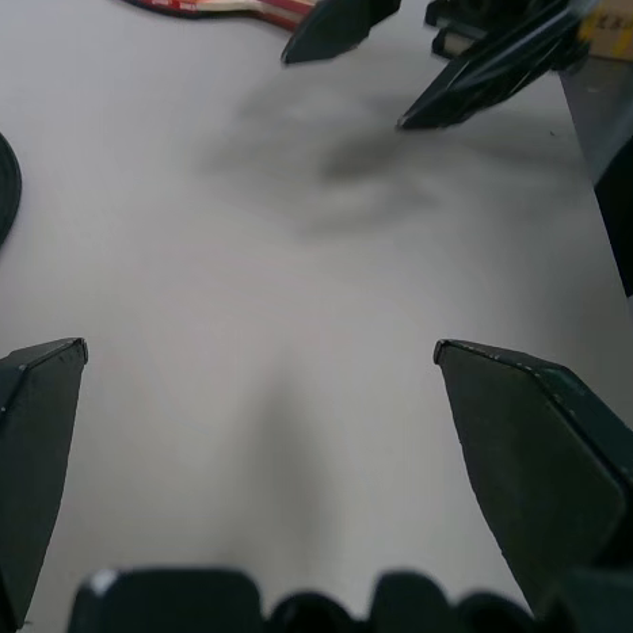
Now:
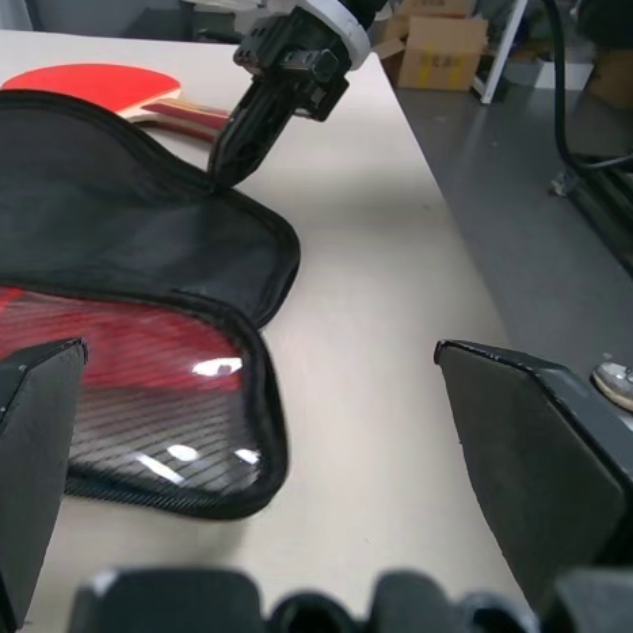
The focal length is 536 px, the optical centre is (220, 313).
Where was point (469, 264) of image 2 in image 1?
[590, 197]
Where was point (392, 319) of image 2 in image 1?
[478, 237]
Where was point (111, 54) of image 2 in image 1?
out of view
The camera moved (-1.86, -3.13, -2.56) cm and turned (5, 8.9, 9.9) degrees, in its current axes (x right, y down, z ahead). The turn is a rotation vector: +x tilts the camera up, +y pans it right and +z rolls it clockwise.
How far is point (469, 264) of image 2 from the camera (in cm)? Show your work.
In image 1: (590, 197)
Lens distortion: too large to triangulate
Estimated depth ~ 31.3 cm
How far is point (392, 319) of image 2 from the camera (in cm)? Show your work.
In image 1: (478, 237)
Lens distortion: small
With the camera's turn undone = (478, 237) rotated by (-5, -8.9, -9.9) degrees = (368, 254)
Disparity in y = 254 - 319 = -65 px
Pixels from centre = 254 - 313 = -59 px
Depth = (focal length * move down - pixels from centre * move ahead) / disparity = (536 * (-3.13) - (-59) * (-2.56)) / (-65) = (-1677.68 - 151.04) / (-65) = -1828.72 / (-65) = 28.1 cm
